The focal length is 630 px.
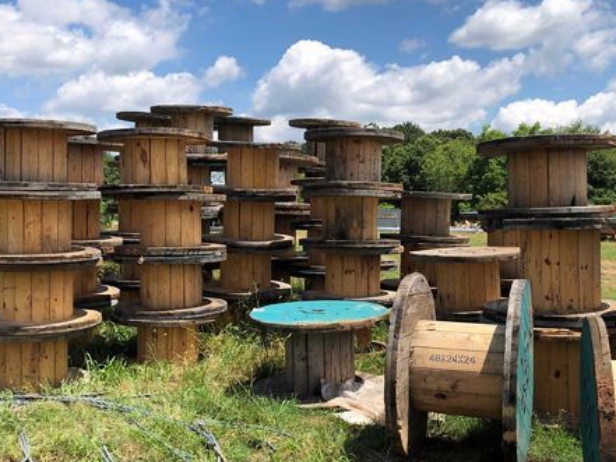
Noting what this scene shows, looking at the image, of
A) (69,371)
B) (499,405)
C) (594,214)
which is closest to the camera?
(499,405)

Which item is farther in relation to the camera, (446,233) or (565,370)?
(446,233)

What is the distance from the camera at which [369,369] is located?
6932mm

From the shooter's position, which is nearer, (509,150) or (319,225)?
(509,150)

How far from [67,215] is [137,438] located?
2697mm

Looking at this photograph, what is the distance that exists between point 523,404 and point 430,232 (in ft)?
15.8

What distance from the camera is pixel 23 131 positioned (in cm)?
597

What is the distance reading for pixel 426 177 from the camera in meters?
41.7

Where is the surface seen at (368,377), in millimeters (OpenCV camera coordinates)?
(613, 1495, 6412)

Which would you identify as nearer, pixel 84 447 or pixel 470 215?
pixel 84 447

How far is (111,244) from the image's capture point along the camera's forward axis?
7.11 meters

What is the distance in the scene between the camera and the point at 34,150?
601cm

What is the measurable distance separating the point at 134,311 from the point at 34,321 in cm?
105

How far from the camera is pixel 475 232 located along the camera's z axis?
102 feet

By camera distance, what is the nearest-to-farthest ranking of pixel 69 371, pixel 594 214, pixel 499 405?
pixel 499 405 → pixel 594 214 → pixel 69 371

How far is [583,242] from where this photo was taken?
5.28 metres

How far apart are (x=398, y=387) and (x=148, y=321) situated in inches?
130

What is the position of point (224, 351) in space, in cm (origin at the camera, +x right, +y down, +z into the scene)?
(-93, 134, 708)

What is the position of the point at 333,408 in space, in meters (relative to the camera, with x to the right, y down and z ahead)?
(0.22, 1.55, 5.52)

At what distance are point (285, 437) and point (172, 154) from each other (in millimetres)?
3529

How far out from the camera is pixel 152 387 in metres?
5.92

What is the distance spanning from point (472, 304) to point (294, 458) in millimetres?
3601

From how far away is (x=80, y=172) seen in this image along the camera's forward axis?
837 cm
